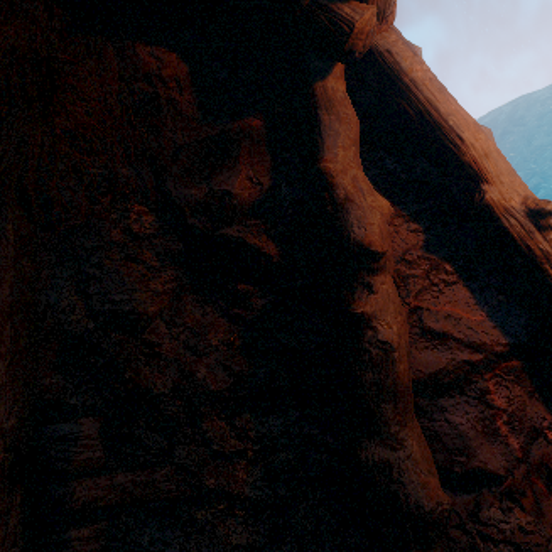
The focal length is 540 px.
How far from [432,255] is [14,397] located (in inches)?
95.2

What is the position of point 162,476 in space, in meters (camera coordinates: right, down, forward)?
(-0.57, 0.98, 2.83)

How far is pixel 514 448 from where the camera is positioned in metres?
3.16

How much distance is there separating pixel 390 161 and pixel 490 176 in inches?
27.9

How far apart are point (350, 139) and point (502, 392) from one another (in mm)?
1703

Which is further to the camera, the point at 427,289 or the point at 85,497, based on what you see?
the point at 427,289

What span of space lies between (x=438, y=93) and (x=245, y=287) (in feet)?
5.46

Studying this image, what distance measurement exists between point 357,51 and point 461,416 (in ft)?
7.06

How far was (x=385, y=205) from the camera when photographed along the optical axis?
319 cm

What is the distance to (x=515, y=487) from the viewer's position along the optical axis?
3.14 meters

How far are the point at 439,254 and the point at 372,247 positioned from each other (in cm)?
61

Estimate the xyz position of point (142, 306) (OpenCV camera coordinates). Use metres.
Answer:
(-0.84, 0.17, 3.43)

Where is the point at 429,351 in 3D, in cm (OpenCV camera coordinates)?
(89, 42, 323)

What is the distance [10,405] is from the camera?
265cm

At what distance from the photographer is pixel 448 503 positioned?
109 inches

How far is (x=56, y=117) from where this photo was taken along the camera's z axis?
2.54 meters

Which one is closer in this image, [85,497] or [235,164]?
[85,497]

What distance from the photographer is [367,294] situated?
118 inches

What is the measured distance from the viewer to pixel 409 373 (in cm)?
294

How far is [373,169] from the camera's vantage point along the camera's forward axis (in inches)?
139
